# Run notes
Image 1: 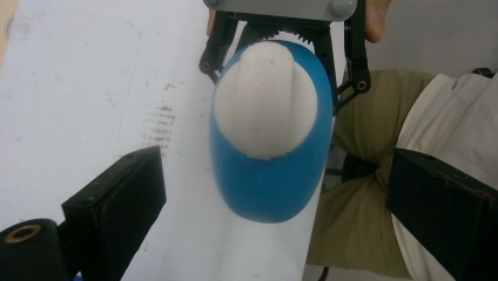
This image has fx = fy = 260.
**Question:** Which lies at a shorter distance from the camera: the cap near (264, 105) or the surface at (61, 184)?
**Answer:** The cap near (264, 105).

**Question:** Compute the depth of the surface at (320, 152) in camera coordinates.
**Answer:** Maybe 102 mm.

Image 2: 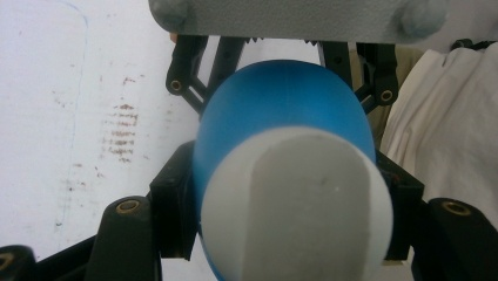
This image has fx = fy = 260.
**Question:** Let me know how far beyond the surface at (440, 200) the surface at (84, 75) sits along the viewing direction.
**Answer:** About 246 mm.

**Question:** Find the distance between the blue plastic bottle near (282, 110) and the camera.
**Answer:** 61 mm or so.

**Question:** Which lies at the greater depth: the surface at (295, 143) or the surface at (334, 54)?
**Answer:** My answer is the surface at (334, 54).

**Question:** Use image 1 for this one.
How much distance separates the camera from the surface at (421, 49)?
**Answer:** About 974 mm from the camera.

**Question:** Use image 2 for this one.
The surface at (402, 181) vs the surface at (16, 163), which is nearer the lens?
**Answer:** The surface at (402, 181), by the look of it.

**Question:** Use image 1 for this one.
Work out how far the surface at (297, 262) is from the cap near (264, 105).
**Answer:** Estimated: 330 mm.

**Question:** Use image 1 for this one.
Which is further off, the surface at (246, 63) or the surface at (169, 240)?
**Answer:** Probably the surface at (169, 240).

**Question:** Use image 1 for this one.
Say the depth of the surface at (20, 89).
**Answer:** I'd estimate 380 mm.

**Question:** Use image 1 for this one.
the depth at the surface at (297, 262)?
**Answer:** Maybe 347 mm.

